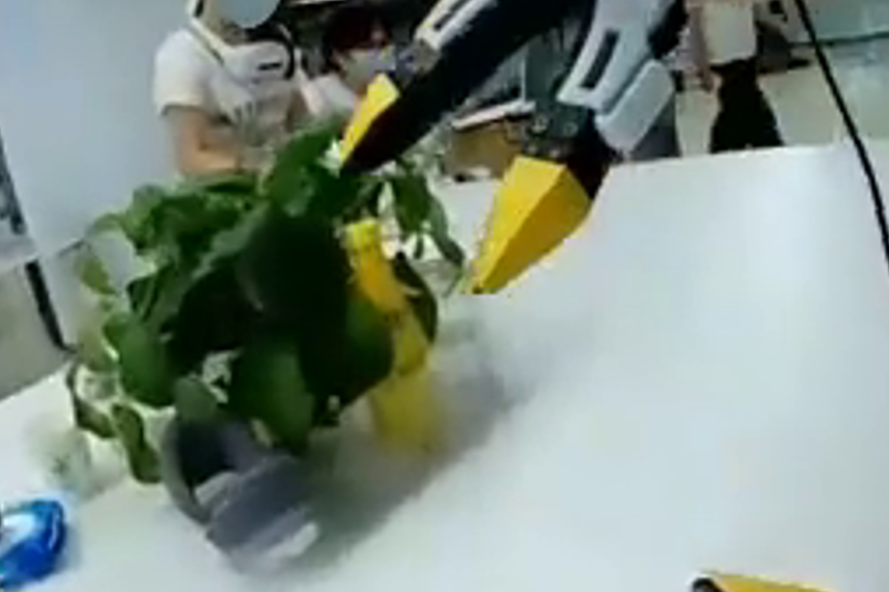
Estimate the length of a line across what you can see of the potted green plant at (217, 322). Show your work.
True size ≈ 38.2 cm
Edge pixels: (68, 374), (448, 242)
Size in the image = √((448 − 68)² + (374 − 242)²) = 402 px
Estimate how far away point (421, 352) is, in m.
0.62
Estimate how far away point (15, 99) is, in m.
3.51
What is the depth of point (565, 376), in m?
0.70
